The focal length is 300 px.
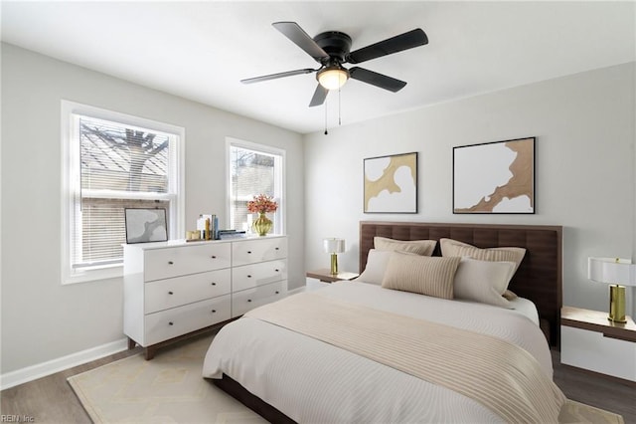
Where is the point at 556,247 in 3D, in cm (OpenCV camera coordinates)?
(222, 33, 280)

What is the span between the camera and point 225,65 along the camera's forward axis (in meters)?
2.63

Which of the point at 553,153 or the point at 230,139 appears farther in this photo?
the point at 230,139

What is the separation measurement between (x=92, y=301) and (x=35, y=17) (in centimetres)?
223

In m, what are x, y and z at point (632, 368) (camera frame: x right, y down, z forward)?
(2.34, 1.17, 2.25)

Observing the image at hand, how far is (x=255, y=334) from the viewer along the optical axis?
79.1 inches

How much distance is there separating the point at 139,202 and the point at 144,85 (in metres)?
1.19

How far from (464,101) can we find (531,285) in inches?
81.0

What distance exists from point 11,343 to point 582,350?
4478mm

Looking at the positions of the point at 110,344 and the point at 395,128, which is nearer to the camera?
the point at 110,344

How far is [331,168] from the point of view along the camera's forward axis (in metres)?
4.60

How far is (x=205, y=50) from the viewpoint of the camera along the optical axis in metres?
2.39

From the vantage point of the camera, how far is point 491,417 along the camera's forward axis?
1.23 m

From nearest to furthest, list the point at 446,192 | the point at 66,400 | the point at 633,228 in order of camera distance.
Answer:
the point at 66,400 → the point at 633,228 → the point at 446,192

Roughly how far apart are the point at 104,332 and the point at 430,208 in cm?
365

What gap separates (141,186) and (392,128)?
305 cm

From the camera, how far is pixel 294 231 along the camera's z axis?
481 centimetres

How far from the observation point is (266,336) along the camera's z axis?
195cm

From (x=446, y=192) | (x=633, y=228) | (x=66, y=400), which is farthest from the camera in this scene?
(x=446, y=192)

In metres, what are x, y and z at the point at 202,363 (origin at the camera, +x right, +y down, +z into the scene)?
(-1.01, 1.32, 2.63)

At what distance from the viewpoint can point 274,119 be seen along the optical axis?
4219 millimetres

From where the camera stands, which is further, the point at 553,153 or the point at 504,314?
the point at 553,153

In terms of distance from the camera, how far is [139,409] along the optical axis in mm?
2014
